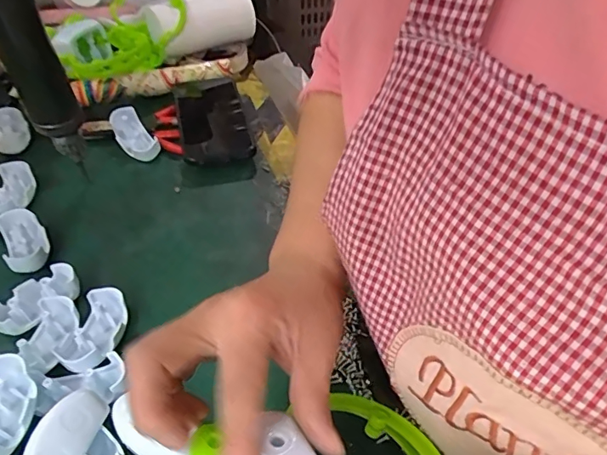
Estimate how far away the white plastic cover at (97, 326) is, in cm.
35.2
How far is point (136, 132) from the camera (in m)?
0.51
